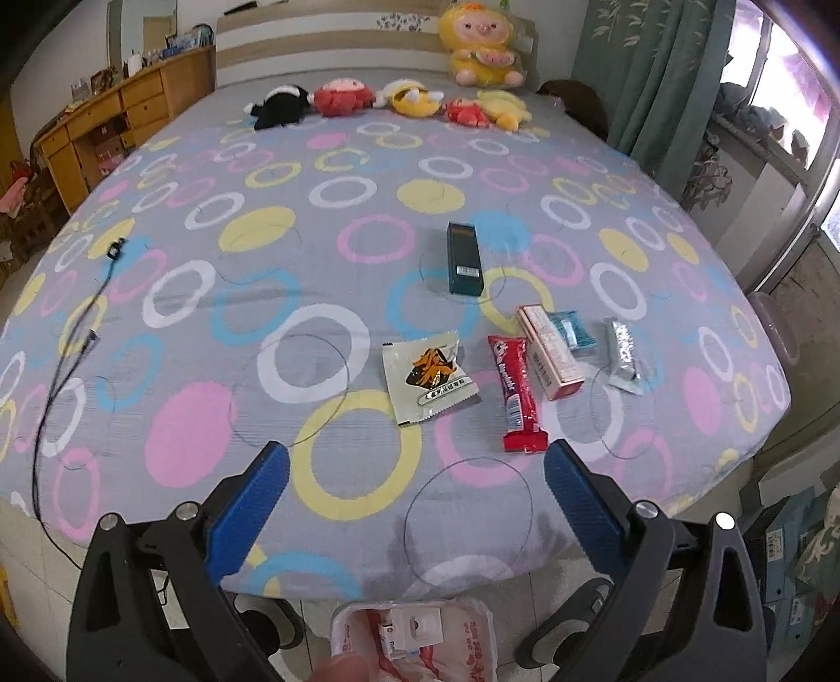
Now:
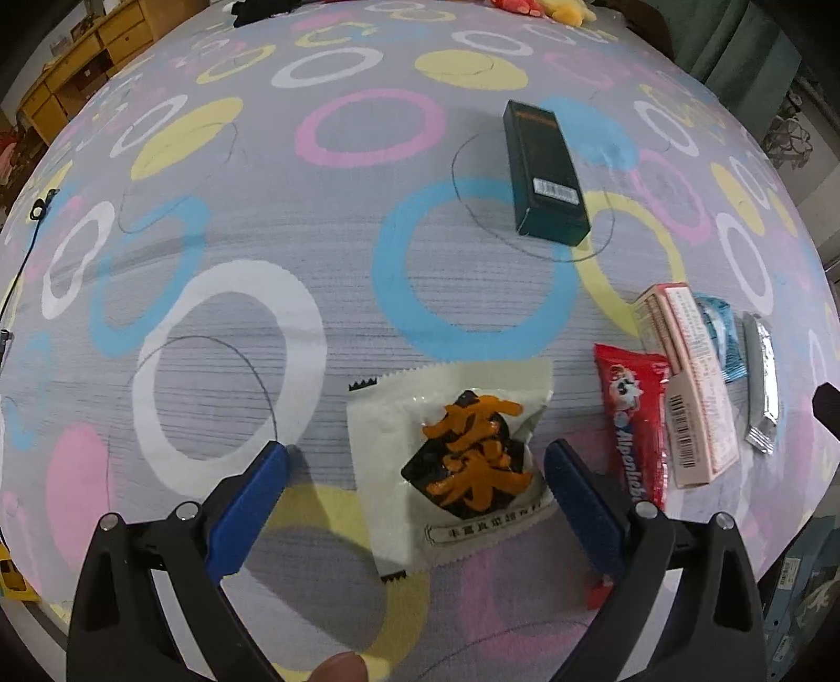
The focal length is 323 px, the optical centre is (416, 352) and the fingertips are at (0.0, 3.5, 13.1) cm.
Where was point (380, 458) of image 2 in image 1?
[396, 373]
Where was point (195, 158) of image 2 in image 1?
[274, 246]
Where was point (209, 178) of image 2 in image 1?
[290, 261]
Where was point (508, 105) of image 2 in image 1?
[449, 225]
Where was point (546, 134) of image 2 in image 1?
[467, 241]
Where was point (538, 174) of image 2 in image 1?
[460, 263]
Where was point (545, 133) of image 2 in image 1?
[466, 240]
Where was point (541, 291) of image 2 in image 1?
[461, 316]
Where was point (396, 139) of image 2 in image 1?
[391, 249]
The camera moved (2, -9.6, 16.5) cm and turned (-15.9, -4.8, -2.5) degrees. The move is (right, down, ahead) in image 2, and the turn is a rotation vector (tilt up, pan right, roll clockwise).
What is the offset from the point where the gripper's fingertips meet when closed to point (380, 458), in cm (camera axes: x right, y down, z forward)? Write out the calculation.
In image 1: (396, 373)
Lens distortion: small
With the camera's turn undone = (396, 373) rotated by (15.9, 4.8, 2.5) degrees = (424, 282)
Parallax in y = 282 - 458 = -176 px
Pixels from centre = 282 - 352 = -70 px
Depth = (focal length * move down - pixels from centre * move ahead) / parallax = (323 * (-9.6) - (-70) * 16.5) / (-176) = (-3100.8 - (-1155)) / (-176) = -1945.8 / (-176) = 11.1 cm
Right of the camera ≈ -1.3 cm
Down from the camera ≈ 3.8 cm
Offset = (right, down, depth) - fingertips = (-1.3, 3.8, 11.1) - (0.0, 3.5, 13.1) = (-1.3, 0.3, -2.0) cm
Between the fingers? yes
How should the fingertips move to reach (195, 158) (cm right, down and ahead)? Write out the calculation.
In image 1: (274, 246)
Lens distortion: too large to triangulate
Estimated depth ≈ 16.2 cm
Right of the camera ≈ -16.2 cm
Down from the camera ≈ -14.3 cm
Offset = (right, down, depth) - fingertips = (-16.2, -14.3, 16.2) - (0.0, 3.5, 13.1) = (-16.2, -17.8, 3.1) cm
Between the fingers? no
